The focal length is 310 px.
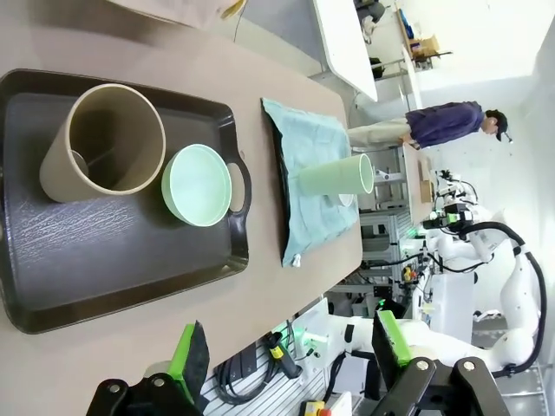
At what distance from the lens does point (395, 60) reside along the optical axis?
3.687 metres

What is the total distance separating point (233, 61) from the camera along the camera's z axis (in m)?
0.576

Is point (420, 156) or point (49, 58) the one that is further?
point (420, 156)

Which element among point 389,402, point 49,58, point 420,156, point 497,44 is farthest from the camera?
point 497,44

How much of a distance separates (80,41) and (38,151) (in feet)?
0.534

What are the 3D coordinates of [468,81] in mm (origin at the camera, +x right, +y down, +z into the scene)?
(2326, -1599, 3095)

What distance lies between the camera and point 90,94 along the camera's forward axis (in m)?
0.195

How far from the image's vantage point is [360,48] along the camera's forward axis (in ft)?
4.607

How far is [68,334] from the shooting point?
295 mm

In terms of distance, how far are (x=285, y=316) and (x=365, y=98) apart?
3728 millimetres

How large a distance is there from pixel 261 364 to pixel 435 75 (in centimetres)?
389.5

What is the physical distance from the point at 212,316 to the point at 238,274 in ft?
0.315

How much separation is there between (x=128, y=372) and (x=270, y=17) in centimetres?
277.3

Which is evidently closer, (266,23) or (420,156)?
(266,23)

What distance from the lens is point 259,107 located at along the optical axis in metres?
0.638

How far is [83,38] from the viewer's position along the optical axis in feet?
1.047

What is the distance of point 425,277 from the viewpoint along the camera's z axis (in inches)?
95.51

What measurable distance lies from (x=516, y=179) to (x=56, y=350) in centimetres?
493.5

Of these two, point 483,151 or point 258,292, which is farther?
point 483,151

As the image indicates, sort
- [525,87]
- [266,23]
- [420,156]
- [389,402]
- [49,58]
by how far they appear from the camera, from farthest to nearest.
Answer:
[525,87] → [420,156] → [266,23] → [49,58] → [389,402]

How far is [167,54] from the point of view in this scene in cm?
44.3

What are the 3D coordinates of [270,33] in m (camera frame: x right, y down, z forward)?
(-0.059, -1.514, 2.351)

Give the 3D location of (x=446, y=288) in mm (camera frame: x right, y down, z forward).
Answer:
(1354, 598, 2229)
